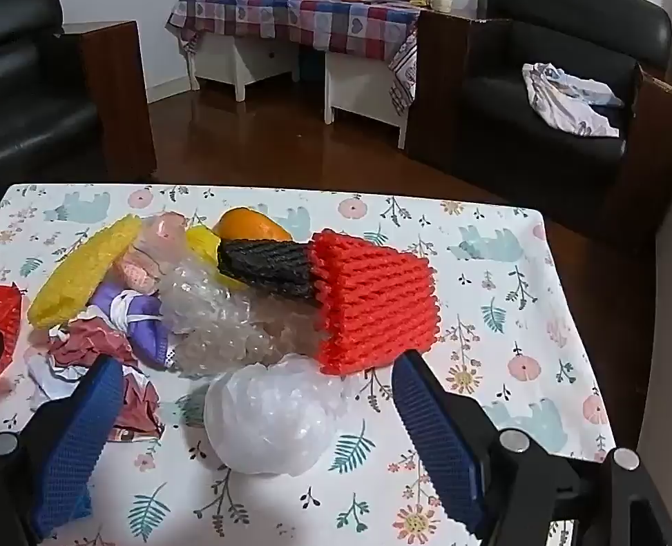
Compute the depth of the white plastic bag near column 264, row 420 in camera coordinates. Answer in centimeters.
approx. 16.2 cm
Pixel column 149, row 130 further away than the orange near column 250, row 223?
yes
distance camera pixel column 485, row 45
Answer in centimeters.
approx. 119.1 cm
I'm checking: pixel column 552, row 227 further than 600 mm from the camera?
yes
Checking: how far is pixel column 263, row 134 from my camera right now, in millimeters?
approx. 1610 mm
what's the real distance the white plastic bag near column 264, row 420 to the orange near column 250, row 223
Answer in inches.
approx. 6.5 in
